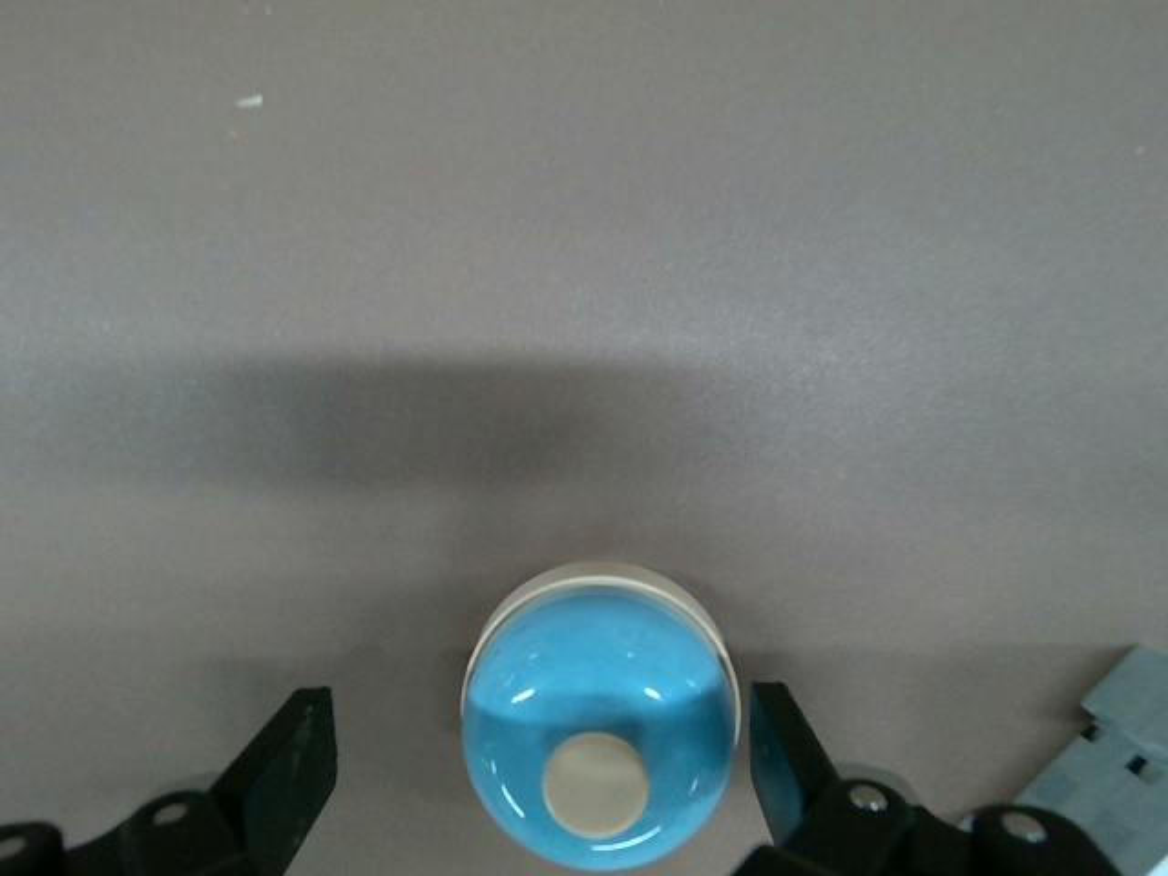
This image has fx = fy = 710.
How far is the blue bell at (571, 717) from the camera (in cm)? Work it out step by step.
Real span ~ 5.6 cm
Endpoints: (462, 717), (740, 717)
Span in pixels = 740 - 462 = 278 px
Distance from the camera = focal length * real span / span in pixels = 710 * 5.6 / 278 = 14.3 cm
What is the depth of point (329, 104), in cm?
16.2
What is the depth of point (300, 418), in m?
0.167
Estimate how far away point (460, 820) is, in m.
0.173
